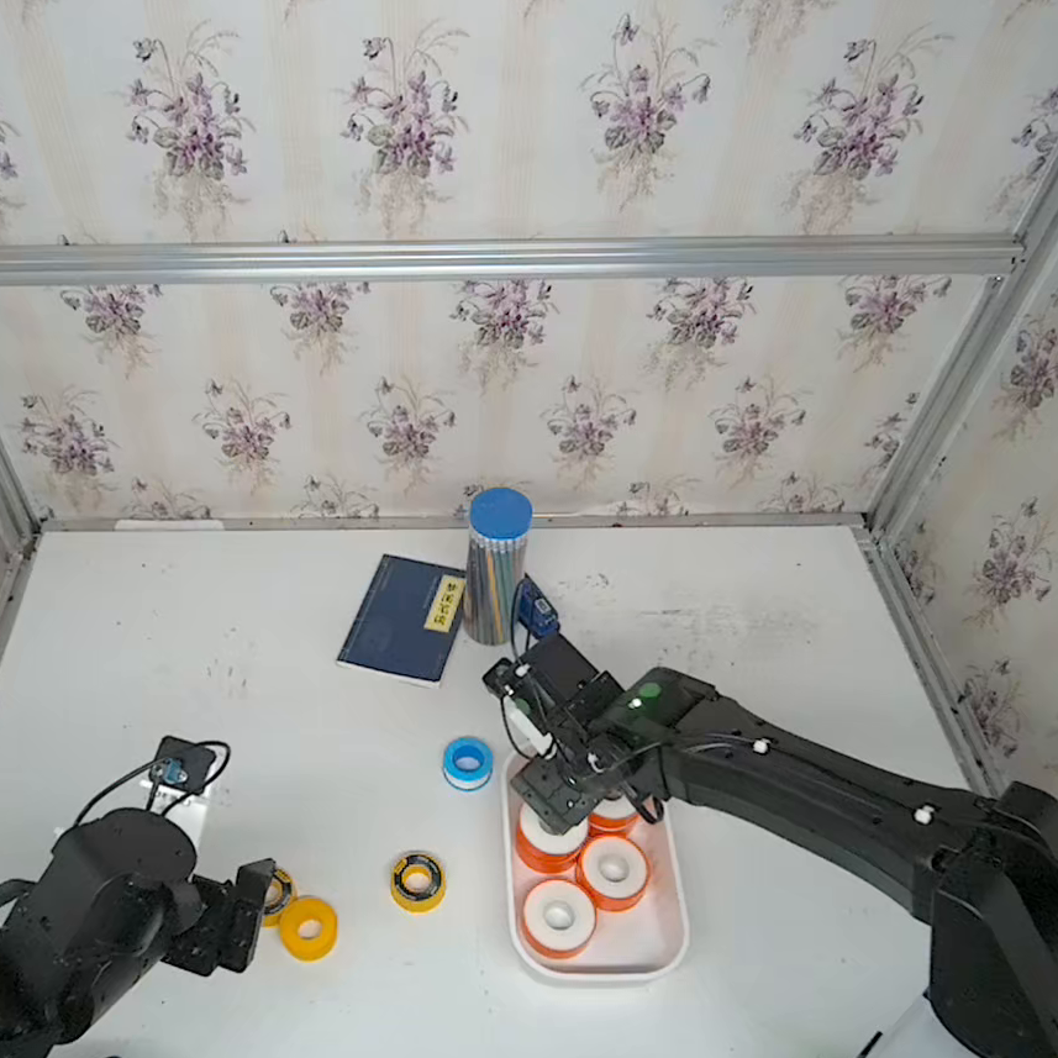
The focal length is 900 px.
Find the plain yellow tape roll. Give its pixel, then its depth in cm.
(308, 927), 88.3 cm
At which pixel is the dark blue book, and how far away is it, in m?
(405, 627), 1.107 m
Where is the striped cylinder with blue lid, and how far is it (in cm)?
(500, 517), 97.3 cm
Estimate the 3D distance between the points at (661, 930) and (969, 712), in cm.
52.8
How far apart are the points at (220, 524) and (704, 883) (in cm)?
77.0
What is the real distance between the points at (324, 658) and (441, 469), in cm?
31.5
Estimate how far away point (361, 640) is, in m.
1.098
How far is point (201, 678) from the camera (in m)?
1.070
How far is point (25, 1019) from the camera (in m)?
0.440
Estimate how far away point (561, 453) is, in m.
1.204
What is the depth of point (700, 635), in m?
1.115
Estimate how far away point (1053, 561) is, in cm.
98.3
